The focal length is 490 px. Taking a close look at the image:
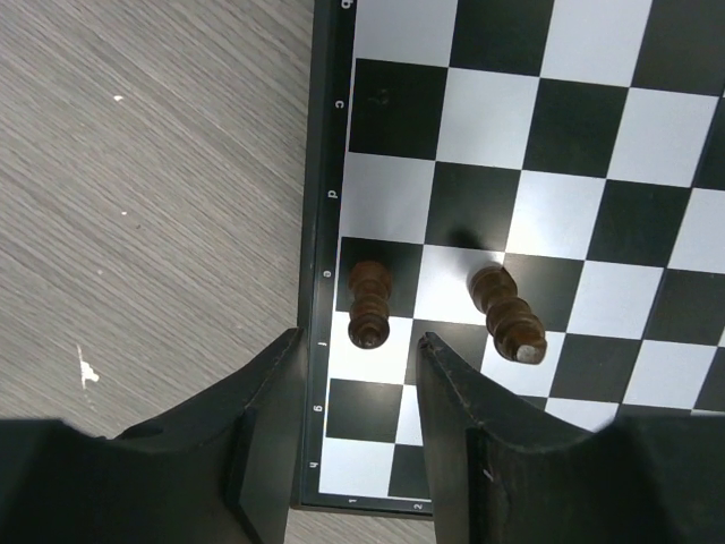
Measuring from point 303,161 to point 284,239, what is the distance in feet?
0.110

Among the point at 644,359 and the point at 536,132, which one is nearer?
the point at 536,132

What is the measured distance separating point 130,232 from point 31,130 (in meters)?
0.053

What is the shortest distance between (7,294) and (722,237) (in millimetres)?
299

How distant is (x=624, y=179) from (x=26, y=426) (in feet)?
0.630

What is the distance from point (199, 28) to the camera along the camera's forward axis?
17.9 cm

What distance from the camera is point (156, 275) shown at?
0.700 feet

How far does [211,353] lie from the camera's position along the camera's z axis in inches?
8.89

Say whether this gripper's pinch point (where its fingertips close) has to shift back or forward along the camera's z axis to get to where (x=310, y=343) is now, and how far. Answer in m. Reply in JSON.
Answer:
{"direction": "forward", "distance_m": 0.054}

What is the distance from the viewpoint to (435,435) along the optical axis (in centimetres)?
10.2

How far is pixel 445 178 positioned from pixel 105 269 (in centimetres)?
14.9

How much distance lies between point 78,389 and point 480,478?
0.230 m

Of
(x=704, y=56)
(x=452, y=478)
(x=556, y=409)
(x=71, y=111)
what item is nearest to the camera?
(x=452, y=478)

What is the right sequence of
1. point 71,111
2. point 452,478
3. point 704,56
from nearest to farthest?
1. point 452,478
2. point 704,56
3. point 71,111

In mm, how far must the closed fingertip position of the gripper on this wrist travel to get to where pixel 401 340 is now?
56

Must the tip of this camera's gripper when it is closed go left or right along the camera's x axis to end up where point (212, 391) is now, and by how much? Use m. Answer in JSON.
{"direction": "left", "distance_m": 0.027}

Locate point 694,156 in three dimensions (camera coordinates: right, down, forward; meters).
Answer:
(0.120, -0.041, 0.174)

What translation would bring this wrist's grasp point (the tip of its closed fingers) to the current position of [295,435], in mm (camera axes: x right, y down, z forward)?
(-15, 21, -28)

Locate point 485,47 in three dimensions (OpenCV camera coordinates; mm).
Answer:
(41, -75, 164)

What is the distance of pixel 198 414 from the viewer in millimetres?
81

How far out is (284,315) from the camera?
0.218 m

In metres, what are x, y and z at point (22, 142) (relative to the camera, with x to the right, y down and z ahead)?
(-0.135, -0.052, 0.195)

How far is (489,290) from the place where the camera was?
178 millimetres

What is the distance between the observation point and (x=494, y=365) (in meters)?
0.205

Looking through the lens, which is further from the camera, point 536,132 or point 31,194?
point 31,194

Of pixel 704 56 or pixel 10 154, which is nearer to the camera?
pixel 704 56

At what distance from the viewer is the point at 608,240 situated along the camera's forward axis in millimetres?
185
